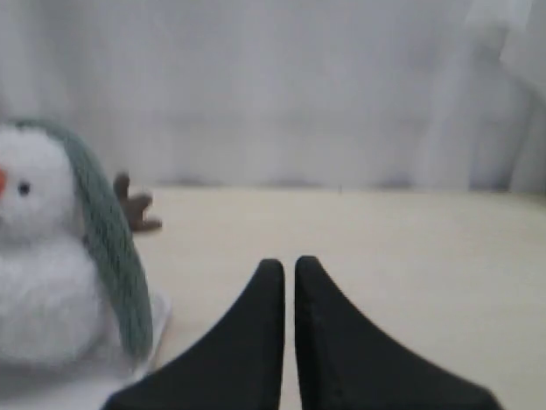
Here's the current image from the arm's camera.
- What's the depth to the point at [372, 165] in inches? Format: JSON
- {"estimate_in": 29.4}
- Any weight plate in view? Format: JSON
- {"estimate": false}
- Give me the range from the camera to the point at [85, 222]. Use inches. Format: JSON
- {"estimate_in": 13.6}
- What's the z-distance of the scarf from the camera in inches? Format: JSON
- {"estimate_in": 13.9}
